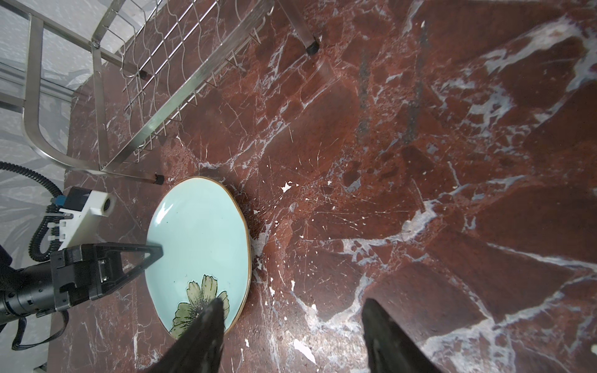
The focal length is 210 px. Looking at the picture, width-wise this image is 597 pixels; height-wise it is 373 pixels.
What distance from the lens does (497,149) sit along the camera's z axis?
15.9cm

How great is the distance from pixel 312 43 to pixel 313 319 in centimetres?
27.5

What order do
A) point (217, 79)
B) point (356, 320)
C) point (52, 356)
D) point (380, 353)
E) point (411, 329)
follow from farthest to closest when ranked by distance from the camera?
point (52, 356) → point (217, 79) → point (356, 320) → point (411, 329) → point (380, 353)

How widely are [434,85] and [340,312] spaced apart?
211 millimetres

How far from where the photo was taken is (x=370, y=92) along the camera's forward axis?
21.0cm

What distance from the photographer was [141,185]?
0.393 metres

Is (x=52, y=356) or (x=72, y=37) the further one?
(x=52, y=356)

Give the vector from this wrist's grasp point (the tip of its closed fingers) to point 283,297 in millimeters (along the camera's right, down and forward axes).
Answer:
(-6, 61, 136)

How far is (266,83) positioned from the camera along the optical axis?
0.901ft

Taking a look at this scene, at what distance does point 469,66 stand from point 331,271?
206 mm

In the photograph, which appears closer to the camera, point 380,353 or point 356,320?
point 380,353

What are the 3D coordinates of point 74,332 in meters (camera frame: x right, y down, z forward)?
(-0.471, 0.295, 0.458)

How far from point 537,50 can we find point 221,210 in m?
0.324

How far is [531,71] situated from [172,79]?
1.527ft

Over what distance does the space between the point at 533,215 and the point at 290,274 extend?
20.2 centimetres

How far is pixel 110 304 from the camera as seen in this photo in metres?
0.401

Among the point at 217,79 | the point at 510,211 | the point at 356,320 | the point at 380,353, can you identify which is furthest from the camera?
the point at 217,79

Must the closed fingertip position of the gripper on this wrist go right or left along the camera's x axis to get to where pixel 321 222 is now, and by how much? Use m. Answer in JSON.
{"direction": "right", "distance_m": 0.033}

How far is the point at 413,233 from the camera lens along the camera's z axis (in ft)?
0.588

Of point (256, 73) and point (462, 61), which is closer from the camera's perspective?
point (462, 61)

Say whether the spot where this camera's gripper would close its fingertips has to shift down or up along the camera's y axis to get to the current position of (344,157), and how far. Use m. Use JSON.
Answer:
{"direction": "up", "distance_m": 0.080}

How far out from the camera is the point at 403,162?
0.189m

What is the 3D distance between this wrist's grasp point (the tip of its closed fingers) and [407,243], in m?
0.133

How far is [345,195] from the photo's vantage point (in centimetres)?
21.0

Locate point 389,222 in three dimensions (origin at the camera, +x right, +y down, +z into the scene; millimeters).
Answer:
(89, 29, 189)

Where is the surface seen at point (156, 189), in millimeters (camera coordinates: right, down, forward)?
(-234, 2, 368)

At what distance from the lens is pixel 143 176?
33.5 cm
